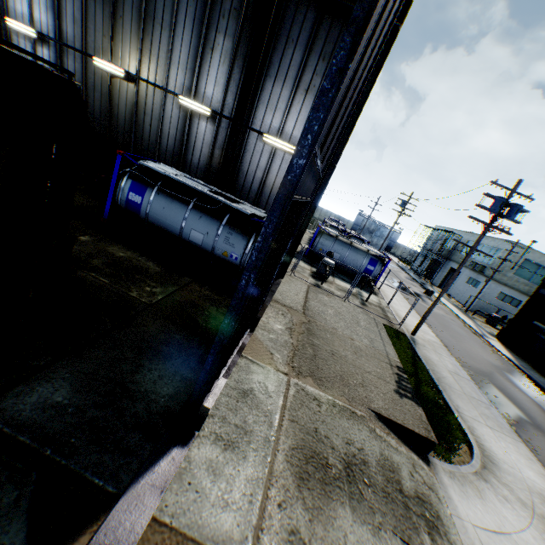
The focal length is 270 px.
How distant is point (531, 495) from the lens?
7941 millimetres

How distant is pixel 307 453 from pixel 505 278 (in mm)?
40359

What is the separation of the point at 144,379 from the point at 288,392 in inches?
133

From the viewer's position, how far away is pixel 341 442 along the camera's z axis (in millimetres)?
6086

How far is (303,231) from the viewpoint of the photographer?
1380 cm

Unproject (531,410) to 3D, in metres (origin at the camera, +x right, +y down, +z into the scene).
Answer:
(13.75, 7.29, 14.45)

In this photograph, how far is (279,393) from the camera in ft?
21.9

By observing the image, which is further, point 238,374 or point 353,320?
point 353,320

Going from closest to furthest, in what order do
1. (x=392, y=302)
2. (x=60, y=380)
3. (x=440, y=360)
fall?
(x=60, y=380)
(x=440, y=360)
(x=392, y=302)

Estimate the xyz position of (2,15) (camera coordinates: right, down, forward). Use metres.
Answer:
(-12.95, -12.30, 13.05)

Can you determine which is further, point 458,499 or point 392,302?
point 392,302

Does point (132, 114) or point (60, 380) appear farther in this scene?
point (132, 114)

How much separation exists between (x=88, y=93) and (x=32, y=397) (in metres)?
15.4

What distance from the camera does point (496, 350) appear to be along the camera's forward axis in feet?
75.4

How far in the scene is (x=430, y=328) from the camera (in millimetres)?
20969

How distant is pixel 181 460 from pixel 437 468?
6.97 meters

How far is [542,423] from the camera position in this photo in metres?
13.4

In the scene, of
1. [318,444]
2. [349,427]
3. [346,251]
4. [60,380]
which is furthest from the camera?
[346,251]

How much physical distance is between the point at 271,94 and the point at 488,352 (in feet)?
79.2

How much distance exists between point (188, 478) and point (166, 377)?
2.02 m

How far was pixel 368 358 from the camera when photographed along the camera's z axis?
10.4 meters

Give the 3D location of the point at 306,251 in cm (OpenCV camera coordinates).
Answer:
(304, -188, 2459)

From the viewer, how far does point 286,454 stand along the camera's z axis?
17.3 ft
